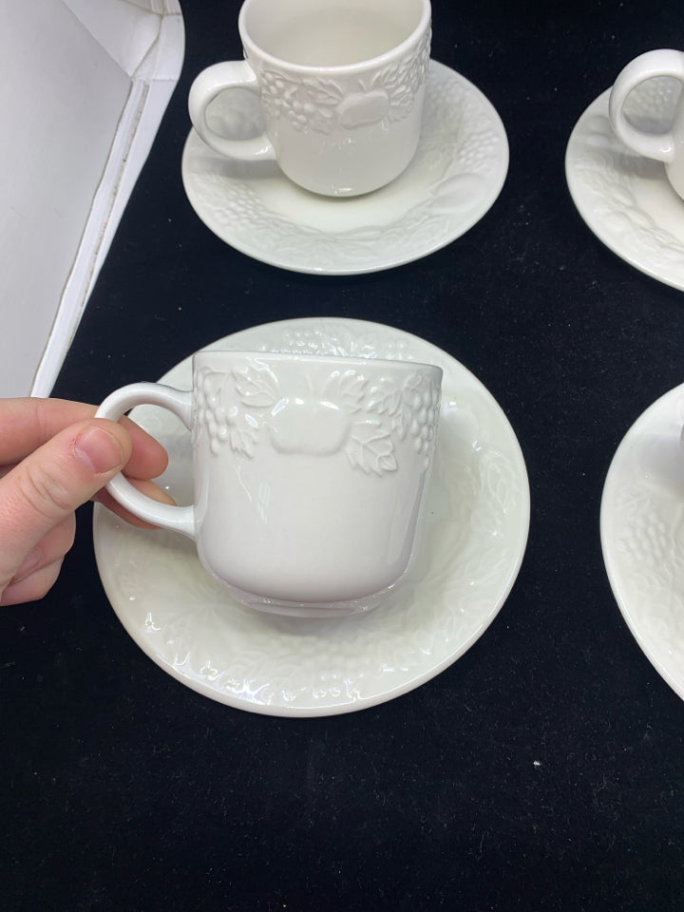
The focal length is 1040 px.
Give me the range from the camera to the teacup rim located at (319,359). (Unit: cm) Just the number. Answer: 32.0
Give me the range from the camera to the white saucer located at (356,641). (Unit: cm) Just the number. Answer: 36.8
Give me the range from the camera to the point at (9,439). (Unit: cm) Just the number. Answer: 39.8
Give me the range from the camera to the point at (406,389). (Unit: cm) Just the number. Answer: 33.3
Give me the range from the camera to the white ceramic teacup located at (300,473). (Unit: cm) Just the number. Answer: 32.7
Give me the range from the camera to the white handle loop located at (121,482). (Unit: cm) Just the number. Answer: 36.0
